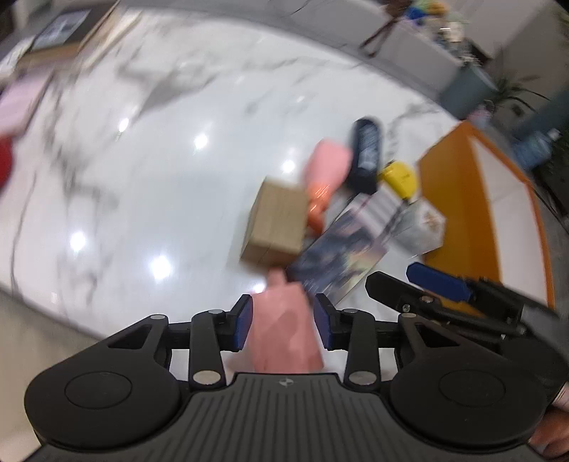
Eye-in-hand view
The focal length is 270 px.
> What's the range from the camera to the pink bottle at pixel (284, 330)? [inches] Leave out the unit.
7.2
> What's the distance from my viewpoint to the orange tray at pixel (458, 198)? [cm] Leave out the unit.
26.8
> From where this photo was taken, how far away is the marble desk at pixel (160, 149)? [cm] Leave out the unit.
25.7
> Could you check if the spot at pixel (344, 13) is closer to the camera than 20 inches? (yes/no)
no
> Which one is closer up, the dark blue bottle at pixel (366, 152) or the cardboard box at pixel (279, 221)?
cardboard box
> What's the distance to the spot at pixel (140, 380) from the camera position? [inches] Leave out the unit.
2.1
